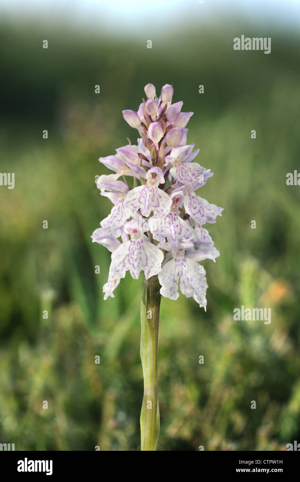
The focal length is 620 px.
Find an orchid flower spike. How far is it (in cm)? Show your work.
Pixel: (159, 203)
Edge pixels: (149, 83), (162, 295)
Size in pixels = sqrt((162 - 149)^2 + (295 - 83)^2) = 212 px
Physical size ≈ 5.7 cm
Distance from the camera = focal length * physical size / size in pixels = 620 * 5.7 / 212 = 16.7 cm
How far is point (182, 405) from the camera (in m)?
0.214
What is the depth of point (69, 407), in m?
0.223
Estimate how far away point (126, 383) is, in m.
0.226
